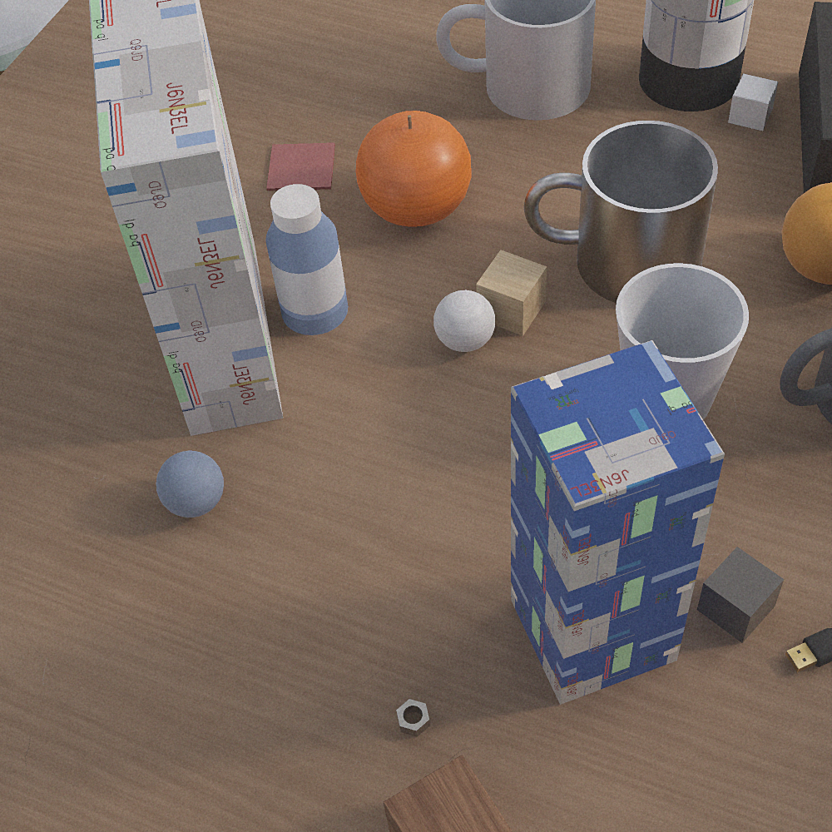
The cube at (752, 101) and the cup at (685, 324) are 23.4 cm apart.
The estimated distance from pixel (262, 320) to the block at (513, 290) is 16.3 cm.
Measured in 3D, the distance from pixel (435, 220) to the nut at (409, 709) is 35.3 cm.
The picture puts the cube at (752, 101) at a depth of 93.6 cm.
